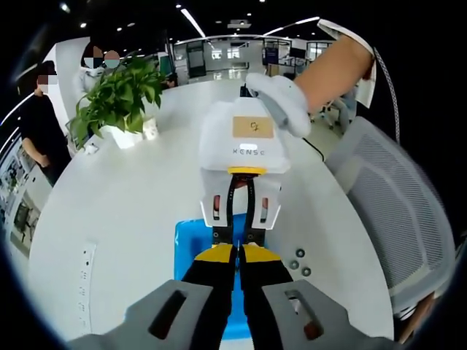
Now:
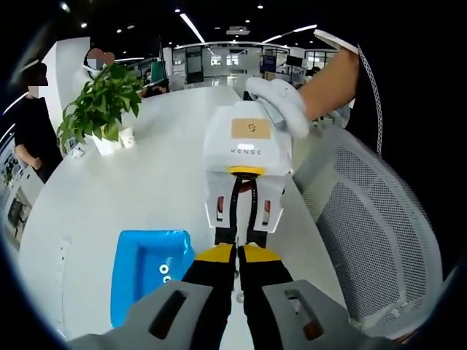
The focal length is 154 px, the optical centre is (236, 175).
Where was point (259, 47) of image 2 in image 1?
[260, 39]
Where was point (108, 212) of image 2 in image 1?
[142, 206]
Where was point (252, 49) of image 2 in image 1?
[254, 42]
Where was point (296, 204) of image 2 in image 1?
[332, 186]
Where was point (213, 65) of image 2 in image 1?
[214, 59]
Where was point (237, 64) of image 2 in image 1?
[238, 57]
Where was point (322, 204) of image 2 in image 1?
[350, 186]
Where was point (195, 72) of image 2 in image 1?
[198, 66]
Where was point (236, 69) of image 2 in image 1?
[237, 62]
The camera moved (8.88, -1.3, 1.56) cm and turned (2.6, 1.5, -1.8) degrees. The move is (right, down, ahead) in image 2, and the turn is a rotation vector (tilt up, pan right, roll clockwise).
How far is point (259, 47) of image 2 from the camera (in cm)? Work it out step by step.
Match in image 1: (260, 39)
Lens distortion: too large to triangulate
Estimated depth ≈ 370.7 cm
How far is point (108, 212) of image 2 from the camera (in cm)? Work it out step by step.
Match in image 1: (142, 206)
Lens distortion: too large to triangulate
Estimated depth ≈ 26.5 cm
